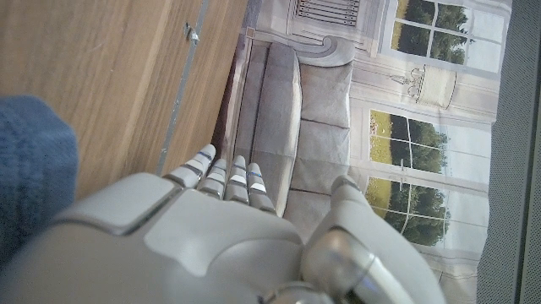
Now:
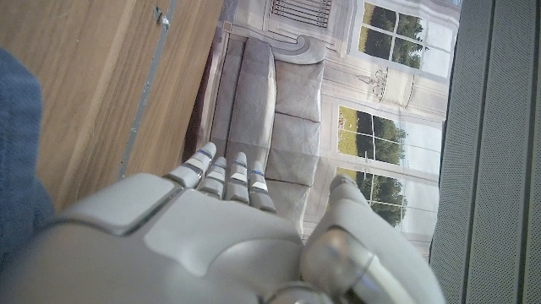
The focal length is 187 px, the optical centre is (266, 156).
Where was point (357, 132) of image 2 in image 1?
[391, 137]
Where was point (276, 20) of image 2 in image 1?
[301, 22]
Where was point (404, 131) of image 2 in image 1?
[445, 135]
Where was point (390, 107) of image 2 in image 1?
[428, 109]
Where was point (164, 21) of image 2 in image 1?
[193, 37]
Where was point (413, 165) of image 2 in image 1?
[458, 173]
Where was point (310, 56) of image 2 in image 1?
[337, 57]
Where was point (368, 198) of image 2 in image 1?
[404, 210]
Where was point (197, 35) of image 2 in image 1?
[222, 44]
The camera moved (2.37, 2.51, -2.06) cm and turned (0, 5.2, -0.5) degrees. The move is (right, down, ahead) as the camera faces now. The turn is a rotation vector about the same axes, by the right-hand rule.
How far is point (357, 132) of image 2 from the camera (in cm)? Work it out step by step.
Same point in image 1: (391, 137)
Lens distortion: small
Without the rotation = (391, 137) rotated by (0, -5.2, 0.5) degrees = (368, 139)
Parallax in x = 368 - 357 = 11 px
Pixels from centre = 368 - 266 = 102 px
Depth = (focal length · move right - pixels from centre · move ahead) / parallax = (187 · 2.37 - 102 · (-2.06)) / 11 = (443.19 - (-210.12)) / 11 = 653.31 / 11 = 59.4 cm
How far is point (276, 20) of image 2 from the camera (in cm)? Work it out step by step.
Same point in image 1: (301, 22)
Lens distortion: small, but non-square pixels can throw off triangulation
Depth by eye ≈ 58.6 cm
